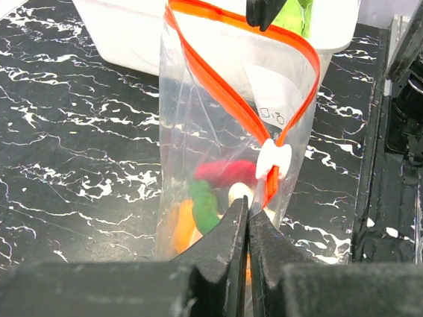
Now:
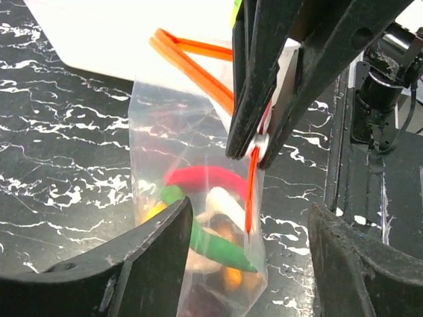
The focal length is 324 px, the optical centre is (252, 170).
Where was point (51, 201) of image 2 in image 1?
[83, 192]
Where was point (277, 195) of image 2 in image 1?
[307, 200]
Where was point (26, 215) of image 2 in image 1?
[59, 204]
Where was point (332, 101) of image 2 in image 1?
[366, 108]
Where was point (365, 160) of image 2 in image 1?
[400, 171]
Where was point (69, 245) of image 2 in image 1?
[98, 236]
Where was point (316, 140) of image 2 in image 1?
[349, 147]
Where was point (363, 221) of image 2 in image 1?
[395, 234]
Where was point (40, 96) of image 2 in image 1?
[78, 89]
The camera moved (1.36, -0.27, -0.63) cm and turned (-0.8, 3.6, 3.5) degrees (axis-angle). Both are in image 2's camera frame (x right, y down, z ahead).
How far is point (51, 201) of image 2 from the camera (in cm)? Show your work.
In image 1: (83, 192)
Lens distortion: small
Without the rotation = (83, 192) rotated by (0.8, -3.6, -3.5) degrees = (58, 199)
Disparity in x = 58 − 51 = 7 px, too small to triangulate
Estimated depth ≈ 39.8 cm
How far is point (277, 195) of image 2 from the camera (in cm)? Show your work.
In image 1: (307, 200)
Lens distortion: small
Without the rotation = (307, 200) rotated by (0.8, -3.6, -3.5) degrees = (288, 192)
Disparity in x = 288 − 277 = 11 px
Pixels from centre = 288 − 252 = 36 px
Depth = (focal length × move right − pixels from centre × move ahead) ÷ disparity = (324 × 1.36 − 36 × (-0.63)) ÷ 11 = (440.64 − (-22.68)) ÷ 11 = 463.32 ÷ 11 = 42.1 cm
